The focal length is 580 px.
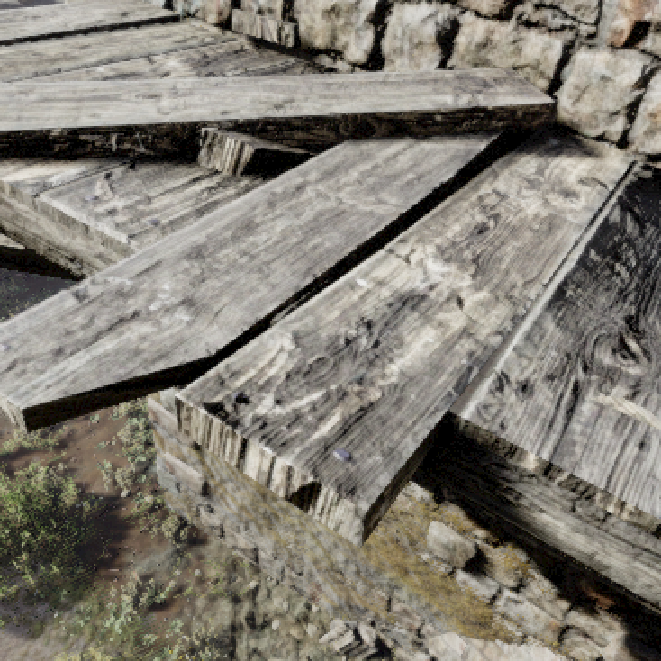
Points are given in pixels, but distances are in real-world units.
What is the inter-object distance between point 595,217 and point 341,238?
1.04 m

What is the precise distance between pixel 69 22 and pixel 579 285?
3258mm

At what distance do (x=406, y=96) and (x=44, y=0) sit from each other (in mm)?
13143

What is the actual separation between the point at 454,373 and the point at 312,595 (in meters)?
6.50

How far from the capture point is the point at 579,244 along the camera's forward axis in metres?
1.91

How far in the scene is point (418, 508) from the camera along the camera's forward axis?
4.95 metres

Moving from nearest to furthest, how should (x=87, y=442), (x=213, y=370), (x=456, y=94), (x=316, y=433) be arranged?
1. (x=316, y=433)
2. (x=213, y=370)
3. (x=456, y=94)
4. (x=87, y=442)

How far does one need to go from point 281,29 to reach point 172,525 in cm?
648

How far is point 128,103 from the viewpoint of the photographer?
223 cm

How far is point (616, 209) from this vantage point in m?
2.15

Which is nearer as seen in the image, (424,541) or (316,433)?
(316,433)

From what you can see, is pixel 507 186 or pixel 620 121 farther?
pixel 620 121

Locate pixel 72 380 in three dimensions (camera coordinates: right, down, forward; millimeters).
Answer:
(-537, 104, 1292)

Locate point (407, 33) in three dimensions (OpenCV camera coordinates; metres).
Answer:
(0.42, -1.57, 2.95)

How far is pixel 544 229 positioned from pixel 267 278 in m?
1.01

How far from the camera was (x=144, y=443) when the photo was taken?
30.3 feet

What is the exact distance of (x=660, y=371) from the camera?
142 centimetres

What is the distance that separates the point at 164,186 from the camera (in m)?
2.02

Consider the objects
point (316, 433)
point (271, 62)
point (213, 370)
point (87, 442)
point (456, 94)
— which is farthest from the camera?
point (87, 442)

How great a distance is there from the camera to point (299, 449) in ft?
3.72

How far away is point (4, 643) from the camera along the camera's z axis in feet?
22.4

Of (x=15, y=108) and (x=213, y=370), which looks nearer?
(x=213, y=370)

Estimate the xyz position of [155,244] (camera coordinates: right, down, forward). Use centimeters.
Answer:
(-49, -25, 169)
